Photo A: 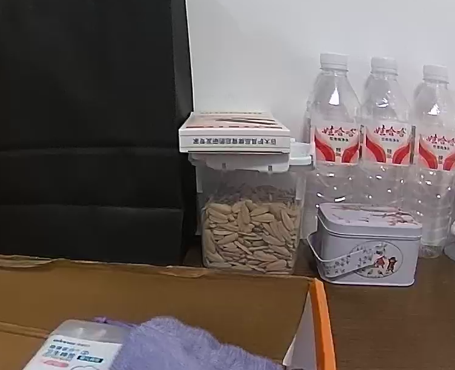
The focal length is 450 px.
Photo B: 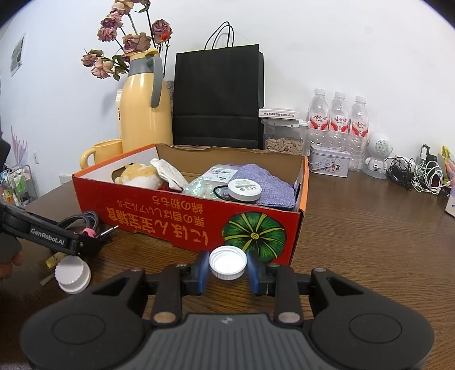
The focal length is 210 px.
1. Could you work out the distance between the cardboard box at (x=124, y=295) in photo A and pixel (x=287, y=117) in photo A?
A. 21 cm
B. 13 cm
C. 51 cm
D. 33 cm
D
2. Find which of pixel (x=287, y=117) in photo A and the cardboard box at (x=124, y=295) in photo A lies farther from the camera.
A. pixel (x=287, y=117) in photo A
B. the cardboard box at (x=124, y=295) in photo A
A
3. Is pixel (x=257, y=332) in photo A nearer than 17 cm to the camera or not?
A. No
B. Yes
A
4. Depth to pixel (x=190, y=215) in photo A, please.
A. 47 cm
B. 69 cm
A
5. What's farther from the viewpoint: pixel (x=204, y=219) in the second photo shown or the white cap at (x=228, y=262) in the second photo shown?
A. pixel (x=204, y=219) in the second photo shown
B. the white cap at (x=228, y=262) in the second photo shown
A
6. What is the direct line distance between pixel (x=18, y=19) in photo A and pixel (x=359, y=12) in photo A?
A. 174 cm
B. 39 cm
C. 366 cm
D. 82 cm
B
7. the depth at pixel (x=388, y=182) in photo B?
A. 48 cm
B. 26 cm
A
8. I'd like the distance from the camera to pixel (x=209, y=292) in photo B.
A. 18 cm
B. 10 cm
A
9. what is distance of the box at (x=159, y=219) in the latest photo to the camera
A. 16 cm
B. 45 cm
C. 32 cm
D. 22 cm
D
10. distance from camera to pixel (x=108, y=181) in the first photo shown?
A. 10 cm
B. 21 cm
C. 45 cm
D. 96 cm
C
